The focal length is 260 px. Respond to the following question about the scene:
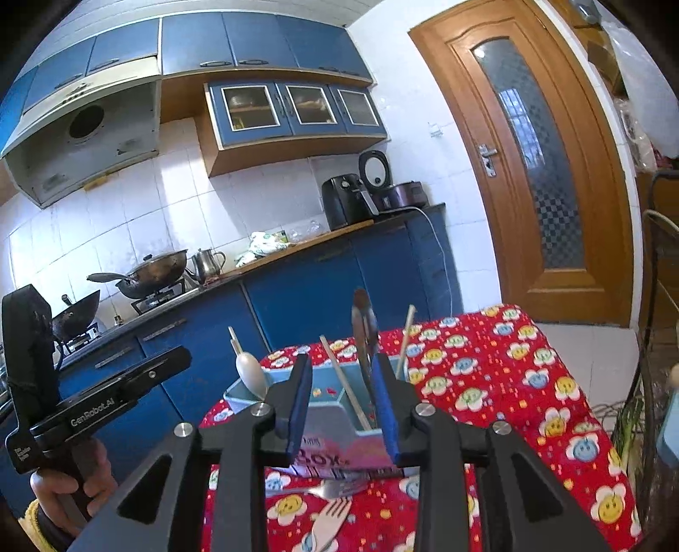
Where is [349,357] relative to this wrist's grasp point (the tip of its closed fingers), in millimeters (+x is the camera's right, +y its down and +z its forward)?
(16, 79, 347)

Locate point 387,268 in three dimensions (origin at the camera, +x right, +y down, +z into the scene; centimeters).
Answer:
(21.5, -11.8, 117.0)

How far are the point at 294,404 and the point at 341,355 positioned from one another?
0.416 meters

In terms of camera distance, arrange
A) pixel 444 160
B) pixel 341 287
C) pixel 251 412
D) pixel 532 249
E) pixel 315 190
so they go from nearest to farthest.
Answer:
pixel 251 412 < pixel 341 287 < pixel 532 249 < pixel 444 160 < pixel 315 190

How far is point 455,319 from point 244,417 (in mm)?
468

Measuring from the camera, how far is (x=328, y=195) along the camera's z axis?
51.85 inches

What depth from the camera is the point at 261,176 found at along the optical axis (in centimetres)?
130.2

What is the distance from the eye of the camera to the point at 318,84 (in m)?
1.144

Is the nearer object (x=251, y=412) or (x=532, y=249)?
(x=251, y=412)

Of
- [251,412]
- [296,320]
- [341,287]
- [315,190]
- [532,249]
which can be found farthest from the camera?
[315,190]

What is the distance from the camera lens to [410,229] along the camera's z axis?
126.2cm

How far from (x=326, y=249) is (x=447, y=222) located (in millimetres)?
915

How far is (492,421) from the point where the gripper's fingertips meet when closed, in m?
0.209

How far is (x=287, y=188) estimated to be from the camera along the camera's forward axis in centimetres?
139.7

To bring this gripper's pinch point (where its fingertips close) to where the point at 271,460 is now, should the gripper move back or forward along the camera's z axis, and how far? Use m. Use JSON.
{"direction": "back", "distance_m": 0.063}

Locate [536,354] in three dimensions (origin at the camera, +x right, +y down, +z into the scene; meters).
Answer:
(0.270, 0.082, 0.278)

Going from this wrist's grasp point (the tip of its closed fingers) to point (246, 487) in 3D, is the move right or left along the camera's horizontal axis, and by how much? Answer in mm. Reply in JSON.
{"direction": "left", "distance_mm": 24}

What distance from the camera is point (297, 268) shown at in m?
0.894

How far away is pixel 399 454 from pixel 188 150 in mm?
1514

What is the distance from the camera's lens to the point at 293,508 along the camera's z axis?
0.624 feet

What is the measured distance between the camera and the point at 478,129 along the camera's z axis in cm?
103.2

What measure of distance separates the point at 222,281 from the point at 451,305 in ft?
4.310

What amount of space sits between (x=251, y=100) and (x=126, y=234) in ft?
2.862

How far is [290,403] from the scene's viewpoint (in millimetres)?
85

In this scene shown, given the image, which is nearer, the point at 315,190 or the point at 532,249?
the point at 532,249

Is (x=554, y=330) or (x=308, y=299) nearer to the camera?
(x=308, y=299)

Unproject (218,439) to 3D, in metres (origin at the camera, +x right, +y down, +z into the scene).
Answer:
(-0.040, 0.047, 0.069)
